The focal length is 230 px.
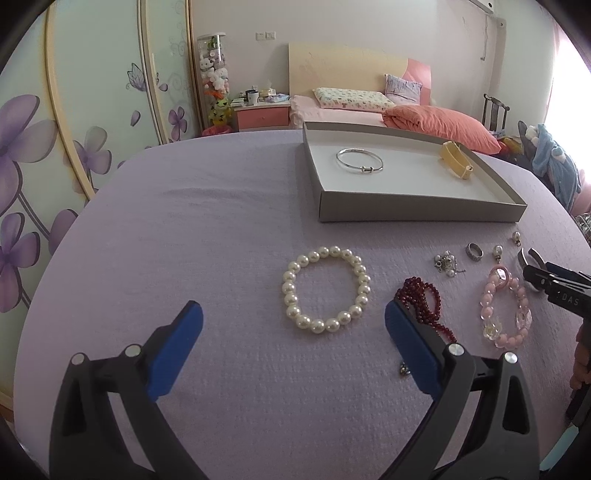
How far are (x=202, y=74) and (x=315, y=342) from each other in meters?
2.152

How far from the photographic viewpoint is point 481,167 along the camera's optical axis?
294 mm

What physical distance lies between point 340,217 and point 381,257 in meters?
0.053

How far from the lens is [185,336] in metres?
0.087

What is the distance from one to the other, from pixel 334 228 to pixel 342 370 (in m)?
0.127

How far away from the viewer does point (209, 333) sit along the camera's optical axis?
0.140m

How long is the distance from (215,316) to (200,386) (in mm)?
52

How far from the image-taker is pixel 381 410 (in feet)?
0.335

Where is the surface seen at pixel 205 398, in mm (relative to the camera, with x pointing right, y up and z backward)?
(-55, -98, -108)

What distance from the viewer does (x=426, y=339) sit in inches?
2.80

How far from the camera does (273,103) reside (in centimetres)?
162.6

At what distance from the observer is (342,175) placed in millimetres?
271

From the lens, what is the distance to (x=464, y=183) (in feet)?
0.925

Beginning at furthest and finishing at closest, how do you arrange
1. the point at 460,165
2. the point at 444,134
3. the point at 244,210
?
the point at 444,134
the point at 460,165
the point at 244,210

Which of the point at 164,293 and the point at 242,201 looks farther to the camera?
the point at 242,201

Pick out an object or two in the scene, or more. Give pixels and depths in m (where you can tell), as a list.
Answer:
- pink bead bracelet (506, 308)
- orange duvet (436, 126): 0.937 m
- yellow watch (457, 159)
- dark red bead string (423, 307)
- grey tray (414, 213): 0.206 m
- white pearl bracelet (326, 290)

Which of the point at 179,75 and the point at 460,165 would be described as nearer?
the point at 460,165

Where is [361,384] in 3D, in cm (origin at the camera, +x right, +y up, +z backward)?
(4.1, -8.8, -11.6)
